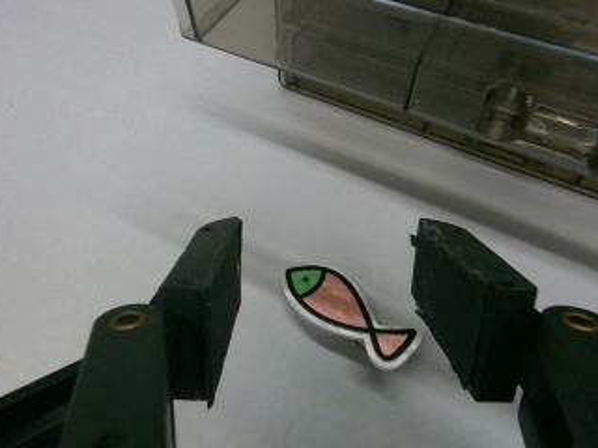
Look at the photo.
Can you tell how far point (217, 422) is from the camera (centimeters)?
Roughly 13.3 cm.
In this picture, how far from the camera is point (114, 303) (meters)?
Estimated at 0.155 m.
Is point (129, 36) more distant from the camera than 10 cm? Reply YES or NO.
YES
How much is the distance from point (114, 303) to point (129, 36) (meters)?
About 0.180 m.
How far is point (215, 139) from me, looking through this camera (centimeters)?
Approximately 20.3 cm.
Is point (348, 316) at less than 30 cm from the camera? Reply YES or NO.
YES
